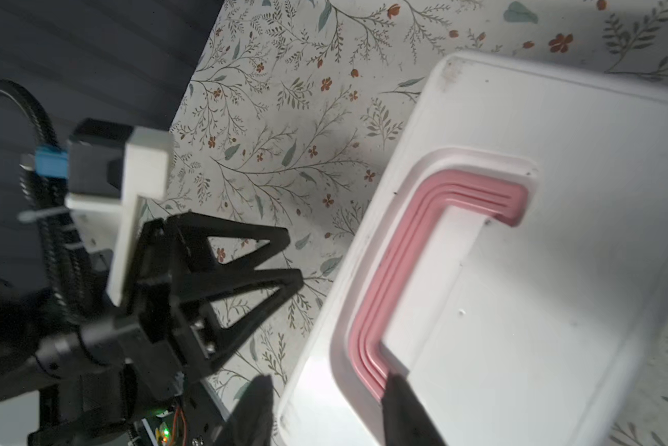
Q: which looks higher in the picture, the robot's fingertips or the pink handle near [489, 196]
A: the pink handle near [489, 196]
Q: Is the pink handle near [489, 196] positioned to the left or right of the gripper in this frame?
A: right
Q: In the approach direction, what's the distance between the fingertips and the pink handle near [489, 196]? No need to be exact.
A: 4 in
